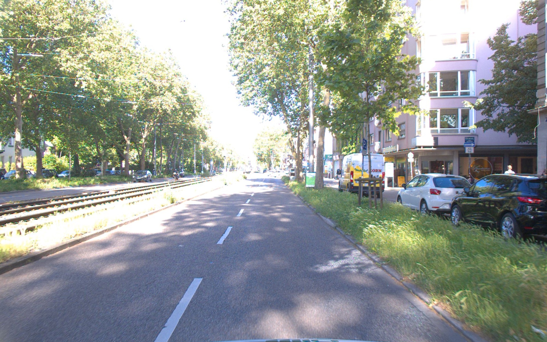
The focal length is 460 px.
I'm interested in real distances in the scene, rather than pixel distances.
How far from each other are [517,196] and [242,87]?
3563 cm

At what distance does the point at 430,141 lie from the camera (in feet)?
118

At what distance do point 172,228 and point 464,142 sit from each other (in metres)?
28.2

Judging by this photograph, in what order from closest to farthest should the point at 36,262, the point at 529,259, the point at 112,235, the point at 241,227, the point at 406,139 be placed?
the point at 529,259 < the point at 36,262 < the point at 112,235 < the point at 241,227 < the point at 406,139

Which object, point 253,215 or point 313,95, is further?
point 313,95

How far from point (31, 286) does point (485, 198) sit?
9.71m

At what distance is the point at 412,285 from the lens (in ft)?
19.9

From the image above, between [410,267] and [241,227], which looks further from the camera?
[241,227]

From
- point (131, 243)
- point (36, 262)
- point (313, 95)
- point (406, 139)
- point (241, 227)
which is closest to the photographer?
point (36, 262)

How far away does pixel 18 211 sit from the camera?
54.4ft

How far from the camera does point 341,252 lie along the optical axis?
8.54 metres

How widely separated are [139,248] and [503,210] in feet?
25.7

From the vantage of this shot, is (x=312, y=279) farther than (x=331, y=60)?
No

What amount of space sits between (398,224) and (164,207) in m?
10.3

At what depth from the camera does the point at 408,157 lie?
36.2m

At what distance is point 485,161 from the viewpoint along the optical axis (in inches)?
1615

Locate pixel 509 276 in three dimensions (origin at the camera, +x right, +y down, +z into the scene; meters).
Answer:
(2.52, 1.12, 5.01)

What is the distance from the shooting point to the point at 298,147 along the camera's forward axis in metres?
42.6

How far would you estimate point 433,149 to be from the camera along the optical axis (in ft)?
123

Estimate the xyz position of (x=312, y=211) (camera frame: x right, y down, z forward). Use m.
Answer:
(1.30, 1.56, 17.27)

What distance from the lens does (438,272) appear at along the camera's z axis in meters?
5.82

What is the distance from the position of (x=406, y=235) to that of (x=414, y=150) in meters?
31.4

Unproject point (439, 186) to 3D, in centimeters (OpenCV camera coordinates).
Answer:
(505, 55, 1442)
